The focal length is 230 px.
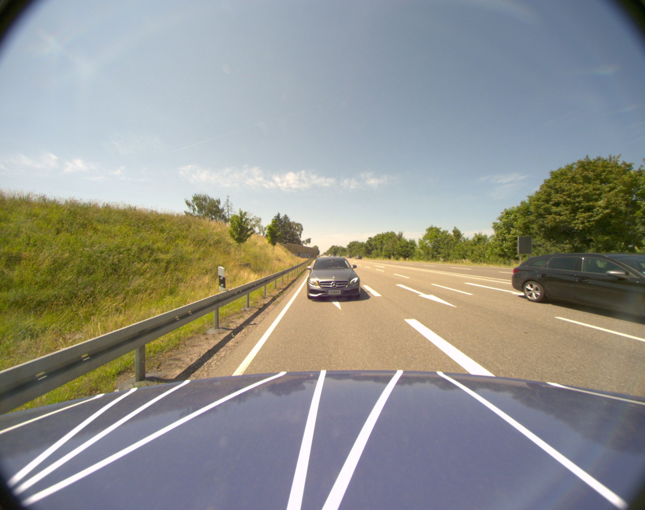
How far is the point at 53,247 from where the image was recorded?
35.3 ft

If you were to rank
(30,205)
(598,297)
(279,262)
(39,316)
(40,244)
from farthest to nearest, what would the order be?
(279,262) → (30,205) → (40,244) → (39,316) → (598,297)

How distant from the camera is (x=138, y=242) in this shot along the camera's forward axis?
1455cm

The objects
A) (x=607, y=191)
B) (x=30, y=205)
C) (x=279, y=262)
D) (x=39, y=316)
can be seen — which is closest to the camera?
(x=39, y=316)

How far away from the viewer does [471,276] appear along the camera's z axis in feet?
50.6

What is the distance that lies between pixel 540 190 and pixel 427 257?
2249 cm

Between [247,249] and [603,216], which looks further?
[247,249]

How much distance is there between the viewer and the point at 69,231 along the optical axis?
1244 cm

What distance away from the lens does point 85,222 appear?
13.5m

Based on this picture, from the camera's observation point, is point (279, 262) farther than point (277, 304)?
Yes

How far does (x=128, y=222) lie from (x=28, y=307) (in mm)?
7772

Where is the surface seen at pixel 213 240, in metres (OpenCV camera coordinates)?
(-10.09, -1.57, 20.69)

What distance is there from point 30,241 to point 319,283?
14.4 m

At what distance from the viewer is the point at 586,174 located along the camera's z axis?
1760 cm

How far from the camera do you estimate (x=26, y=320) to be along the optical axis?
8.14 metres

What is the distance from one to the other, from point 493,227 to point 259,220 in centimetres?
6100

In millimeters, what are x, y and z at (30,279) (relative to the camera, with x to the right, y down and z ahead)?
(-12053, 912, 9310)

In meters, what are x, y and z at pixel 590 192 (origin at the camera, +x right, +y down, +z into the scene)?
(20.03, -4.86, 17.04)

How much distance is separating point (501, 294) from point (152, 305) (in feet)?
48.8

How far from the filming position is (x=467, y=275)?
15.9m

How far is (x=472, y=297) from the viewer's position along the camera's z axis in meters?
8.28

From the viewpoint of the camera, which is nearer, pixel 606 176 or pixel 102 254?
pixel 102 254

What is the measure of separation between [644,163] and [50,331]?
119 ft
